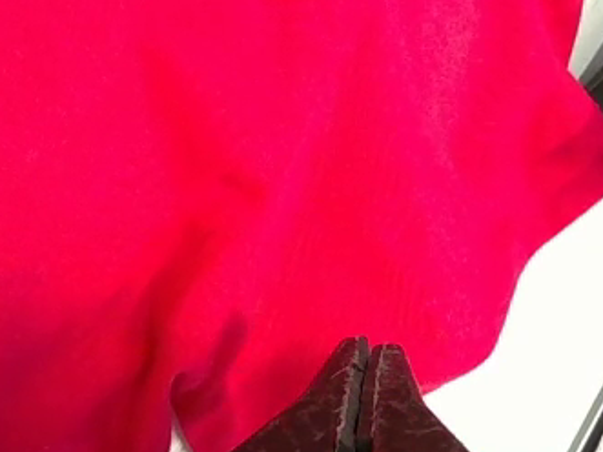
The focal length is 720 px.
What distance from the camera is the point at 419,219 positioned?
0.589ft

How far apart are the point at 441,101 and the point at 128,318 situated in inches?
3.97

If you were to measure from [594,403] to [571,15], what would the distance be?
0.18 m

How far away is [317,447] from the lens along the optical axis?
89 mm

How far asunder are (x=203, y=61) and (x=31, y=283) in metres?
0.05

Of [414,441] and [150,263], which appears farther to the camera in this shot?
[150,263]

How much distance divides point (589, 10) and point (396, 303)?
13.6cm

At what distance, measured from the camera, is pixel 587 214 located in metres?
0.27

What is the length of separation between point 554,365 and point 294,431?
0.687 feet

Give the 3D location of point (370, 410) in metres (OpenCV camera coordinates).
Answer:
(0.010, 0.027, 0.102)

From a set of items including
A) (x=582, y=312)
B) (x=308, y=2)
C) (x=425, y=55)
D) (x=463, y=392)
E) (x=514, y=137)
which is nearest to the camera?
(x=308, y=2)

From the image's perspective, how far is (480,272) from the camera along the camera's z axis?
0.20 m

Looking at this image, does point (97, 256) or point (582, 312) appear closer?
point (97, 256)

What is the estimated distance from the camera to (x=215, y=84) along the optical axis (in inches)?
5.60

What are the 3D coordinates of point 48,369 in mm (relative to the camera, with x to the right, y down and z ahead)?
(-44, 25, 130)

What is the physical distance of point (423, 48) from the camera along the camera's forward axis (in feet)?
0.60

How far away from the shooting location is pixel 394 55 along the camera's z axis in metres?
0.17

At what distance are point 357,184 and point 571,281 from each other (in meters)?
0.14

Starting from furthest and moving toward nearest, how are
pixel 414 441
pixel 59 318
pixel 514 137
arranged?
pixel 514 137
pixel 59 318
pixel 414 441

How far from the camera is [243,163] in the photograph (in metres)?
0.15

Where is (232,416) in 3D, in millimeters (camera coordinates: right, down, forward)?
(-15, 42, 158)

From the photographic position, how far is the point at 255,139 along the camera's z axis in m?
0.15

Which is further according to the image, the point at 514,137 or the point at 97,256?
the point at 514,137
